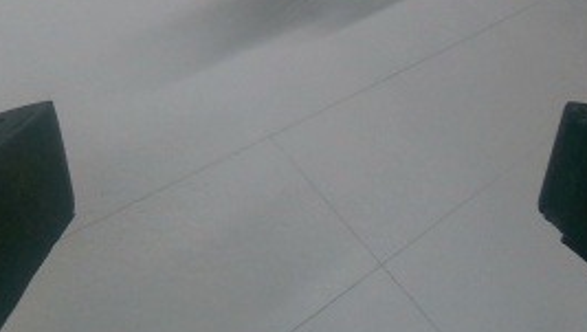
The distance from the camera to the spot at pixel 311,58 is 31.4 centimetres.
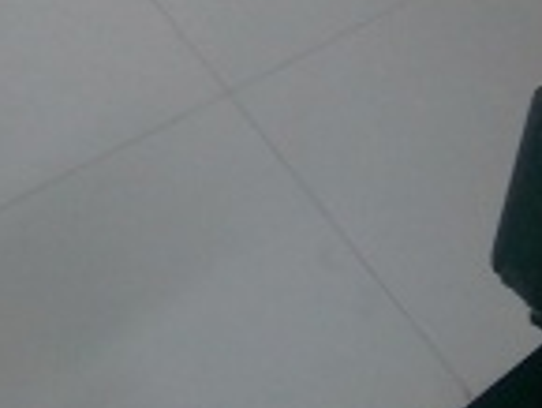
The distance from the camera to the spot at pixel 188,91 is 24.6 centimetres.
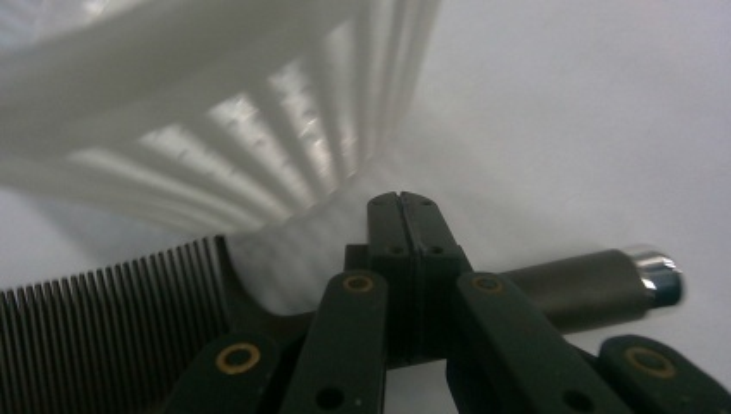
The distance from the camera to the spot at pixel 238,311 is 9.2 centimetres.
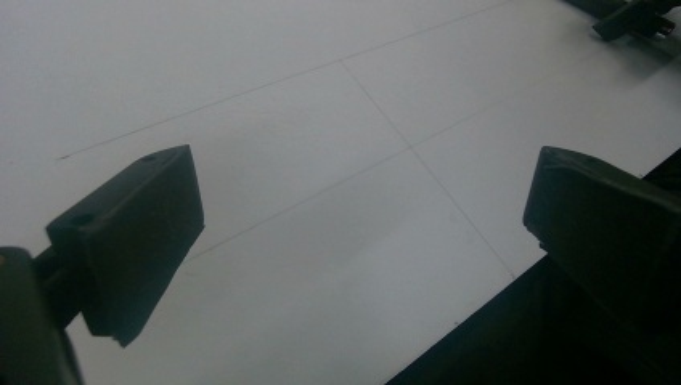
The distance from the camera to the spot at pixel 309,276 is 19.3 centimetres.
